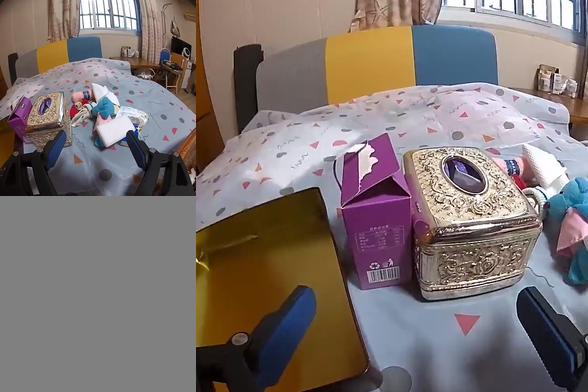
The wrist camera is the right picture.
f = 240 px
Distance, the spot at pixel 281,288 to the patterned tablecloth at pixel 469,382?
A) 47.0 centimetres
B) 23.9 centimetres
B)
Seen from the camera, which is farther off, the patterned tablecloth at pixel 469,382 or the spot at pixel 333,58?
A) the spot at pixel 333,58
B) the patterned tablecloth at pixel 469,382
A)
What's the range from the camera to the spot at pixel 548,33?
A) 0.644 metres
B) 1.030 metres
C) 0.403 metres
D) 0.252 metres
B)
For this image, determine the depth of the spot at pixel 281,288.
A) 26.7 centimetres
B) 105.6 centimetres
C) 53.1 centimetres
A)
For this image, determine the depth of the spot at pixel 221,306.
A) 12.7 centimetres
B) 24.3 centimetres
B)
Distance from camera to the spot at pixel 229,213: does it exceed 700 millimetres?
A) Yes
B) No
B)
